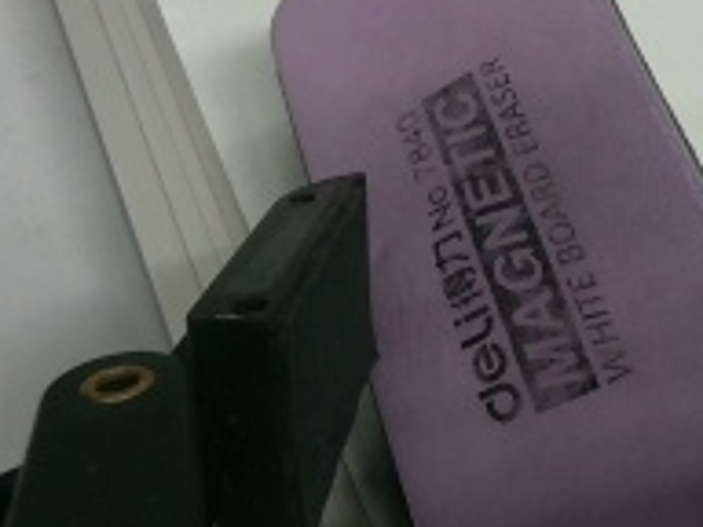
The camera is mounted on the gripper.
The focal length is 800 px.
Q1. Looking at this photo, what's the depth of point (228, 42)?
A1. 16.2 cm.

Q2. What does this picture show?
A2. A black gripper is positioned beside a purple magnetic whiteboard eraser, with a pale metallic-looking strip and a white surface behind them.

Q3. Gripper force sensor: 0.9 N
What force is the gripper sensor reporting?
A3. 0.9 N

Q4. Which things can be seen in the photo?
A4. A purple whiteboard eraser, a black gripper, a pale grooved strip and a whitish surface.

Q5. Find the distance between point (188, 82) and the camera.
A5. 15.4 cm.

Q6. Could you work out the distance between point (12, 228) and the eraser at pixel (551, 225)?
A6. 9.5 cm.

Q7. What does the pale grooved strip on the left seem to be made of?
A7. It looks like aluminium or a similar metal.

Q8. Point (221, 331) nearer to the lens than point (12, 228)? Return a boolean.
A8. True

